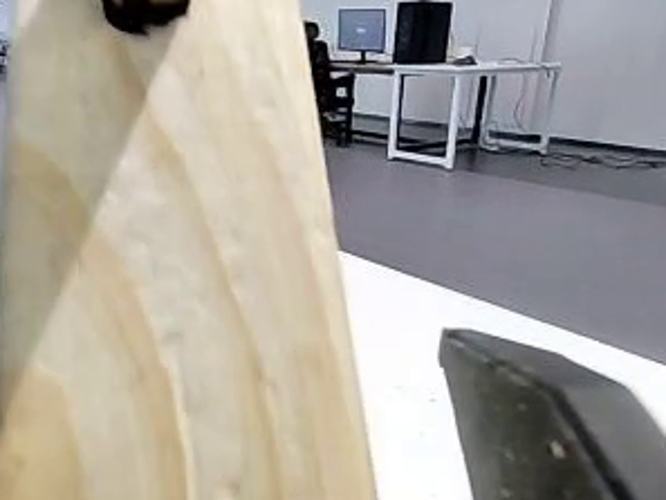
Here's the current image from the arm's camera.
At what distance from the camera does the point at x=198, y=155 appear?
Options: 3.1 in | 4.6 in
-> 3.1 in
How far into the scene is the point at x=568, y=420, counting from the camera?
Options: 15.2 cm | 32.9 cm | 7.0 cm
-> 7.0 cm
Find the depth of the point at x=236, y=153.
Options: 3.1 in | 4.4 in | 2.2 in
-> 3.1 in
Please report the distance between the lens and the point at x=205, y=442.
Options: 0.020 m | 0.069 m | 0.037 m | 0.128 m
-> 0.069 m
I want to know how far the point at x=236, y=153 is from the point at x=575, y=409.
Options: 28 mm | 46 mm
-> 46 mm
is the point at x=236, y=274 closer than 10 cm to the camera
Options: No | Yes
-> Yes
